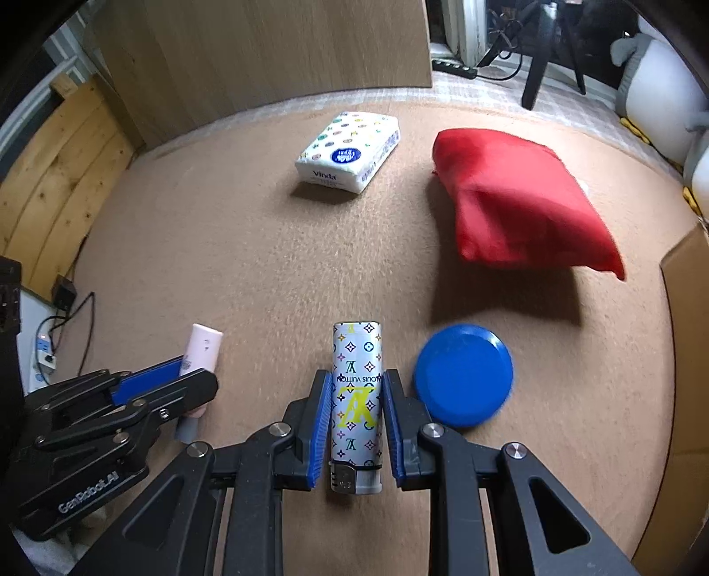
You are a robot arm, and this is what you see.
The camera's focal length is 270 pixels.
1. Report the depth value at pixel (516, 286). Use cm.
13.8 cm.
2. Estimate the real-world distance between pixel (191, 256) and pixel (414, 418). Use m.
0.218 m.
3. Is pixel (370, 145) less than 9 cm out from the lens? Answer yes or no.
No.
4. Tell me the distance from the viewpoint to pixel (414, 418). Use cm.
8.7 cm.
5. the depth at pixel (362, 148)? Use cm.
16.7 cm.
